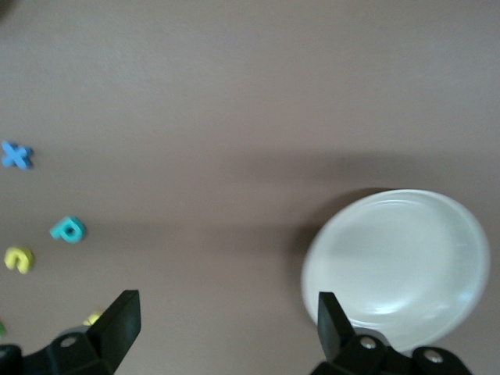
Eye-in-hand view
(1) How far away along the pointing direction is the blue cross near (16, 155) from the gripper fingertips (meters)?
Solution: 0.157 meters.
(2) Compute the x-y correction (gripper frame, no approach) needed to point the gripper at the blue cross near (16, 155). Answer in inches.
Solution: Left 9.1 inches, then up 3.0 inches.
